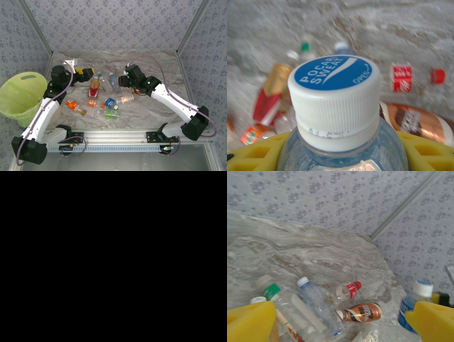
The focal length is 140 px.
| pixel 436,258 range from camera (centimetres) | 70.7 |
| camera range to pixel 442,179 (centimetres) | 69.0 |
| the red-label bottle at 347,290 → the brown-label bottle at 363,312 length (centimetres) | 8.2 |
